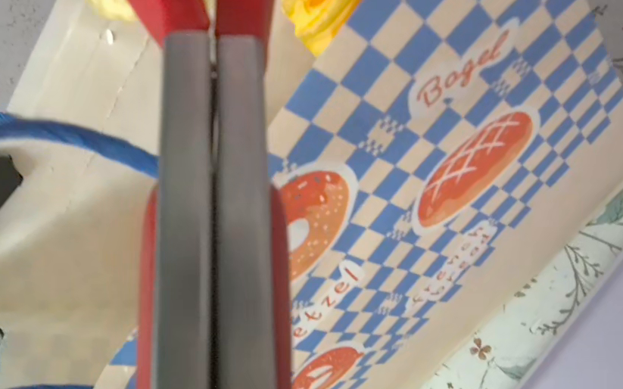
1. Compared with point x=317, y=309, is point x=313, y=213 closer to the camera? Answer yes or no.
yes
2. Pick the farther one: point x=534, y=256 or point x=366, y=159.
point x=534, y=256
3. Tell me the distance from the camera to point x=458, y=13.
14 cm
4. Am I right that point x=459, y=358 is closer to the camera than point x=31, y=15, or not? Answer yes or no.
yes
5. From point x=317, y=309, how far is point x=366, y=159?
7 cm
